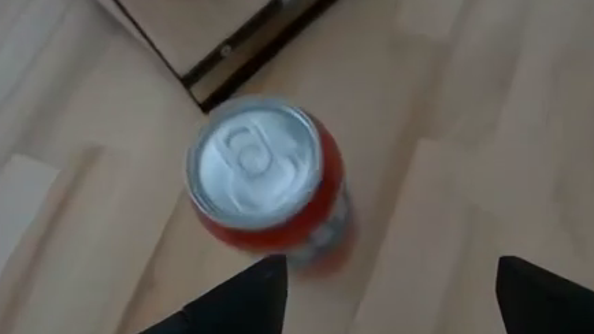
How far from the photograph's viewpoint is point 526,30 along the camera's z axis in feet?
1.036

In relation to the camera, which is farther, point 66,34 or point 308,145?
point 66,34

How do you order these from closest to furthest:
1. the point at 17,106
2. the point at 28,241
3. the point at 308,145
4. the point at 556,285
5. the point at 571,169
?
the point at 556,285, the point at 308,145, the point at 571,169, the point at 28,241, the point at 17,106

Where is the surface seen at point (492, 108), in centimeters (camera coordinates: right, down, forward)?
(13.6, -4.1, 29.8)

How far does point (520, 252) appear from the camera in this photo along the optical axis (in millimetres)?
258

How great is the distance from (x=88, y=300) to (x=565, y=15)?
15.31 inches

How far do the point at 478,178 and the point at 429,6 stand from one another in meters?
0.144

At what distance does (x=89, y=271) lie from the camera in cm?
30.5

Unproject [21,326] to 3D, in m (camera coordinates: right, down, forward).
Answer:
(-0.175, 0.102, 0.298)

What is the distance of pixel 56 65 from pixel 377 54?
24.8 cm

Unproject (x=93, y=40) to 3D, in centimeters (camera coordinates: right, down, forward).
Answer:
(-15.7, -9.8, 37.9)

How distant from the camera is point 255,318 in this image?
0.081 meters

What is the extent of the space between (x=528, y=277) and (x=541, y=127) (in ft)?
0.785

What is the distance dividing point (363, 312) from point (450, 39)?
208 mm

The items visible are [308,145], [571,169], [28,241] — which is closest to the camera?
[308,145]

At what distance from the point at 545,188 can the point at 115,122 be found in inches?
12.03

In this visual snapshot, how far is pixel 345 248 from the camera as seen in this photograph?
11.01 inches

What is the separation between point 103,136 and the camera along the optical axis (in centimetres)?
34.3

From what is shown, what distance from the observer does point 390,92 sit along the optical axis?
316mm

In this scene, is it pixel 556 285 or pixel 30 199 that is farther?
pixel 30 199

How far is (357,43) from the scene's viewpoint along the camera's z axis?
1.103 ft

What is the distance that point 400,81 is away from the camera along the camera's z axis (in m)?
0.318
